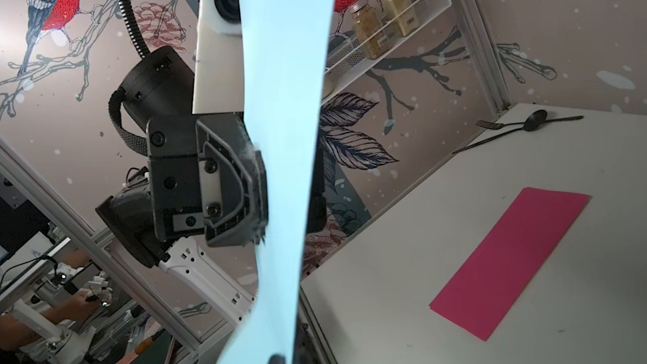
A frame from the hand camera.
**Question:** Quick one: is the magenta sheet under 48 mm wide? Write 1 for yes and 0 for no.
**Answer:** 0

